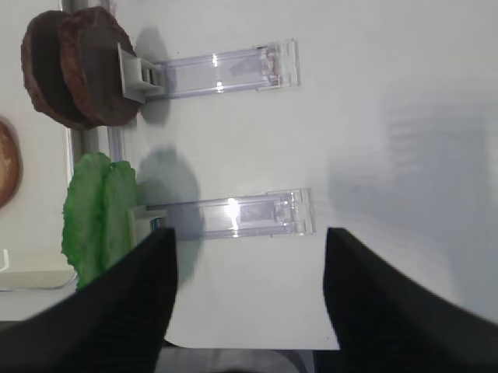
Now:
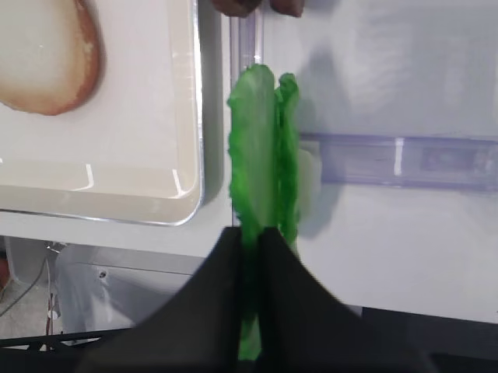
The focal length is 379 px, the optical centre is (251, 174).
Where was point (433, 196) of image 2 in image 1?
[256, 243]
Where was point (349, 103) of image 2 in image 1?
[186, 181]
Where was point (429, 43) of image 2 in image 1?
[227, 136]
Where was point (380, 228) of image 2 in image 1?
[226, 275]
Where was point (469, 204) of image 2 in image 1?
[283, 246]
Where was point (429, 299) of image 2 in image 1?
[276, 335]
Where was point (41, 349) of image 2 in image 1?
out of view
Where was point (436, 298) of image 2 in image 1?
[280, 332]
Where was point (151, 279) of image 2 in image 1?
out of view
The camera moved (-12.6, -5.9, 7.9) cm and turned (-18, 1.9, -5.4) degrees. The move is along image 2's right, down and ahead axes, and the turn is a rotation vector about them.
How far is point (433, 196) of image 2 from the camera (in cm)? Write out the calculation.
Match in image 1: (256, 243)
Lens distortion: small
Corrected for the turn = (256, 243) rotated by (18, -1.9, 5.4) degrees = (243, 123)
Parallax in x = 243 − 433 = -190 px
Pixels from centre = 243 − 251 = -8 px
Depth = (focal length × move right − pixels from centre × move ahead) ÷ parallax = (379 × (-12.6) − (-8) × 7.9) ÷ (-190) = (-4775.4 − (-63.2)) ÷ (-190) = -4712.2 ÷ (-190) = 24.8 cm
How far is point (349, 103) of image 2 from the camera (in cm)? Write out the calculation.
Match in image 1: (186, 181)
Lens distortion: small
Corrected for the turn = (186, 181) rotated by (18, -1.9, 5.4) degrees = (175, 51)
Parallax in x = 175 − 349 = -174 px
Pixels from centre = 175 − 251 = -76 px
Depth = (focal length × move right − pixels from centre × move ahead) ÷ parallax = (379 × (-12.6) − (-76) × 7.9) ÷ (-174) = (-4775.4 − (-600.4)) ÷ (-174) = -4175 ÷ (-174) = 24.0 cm
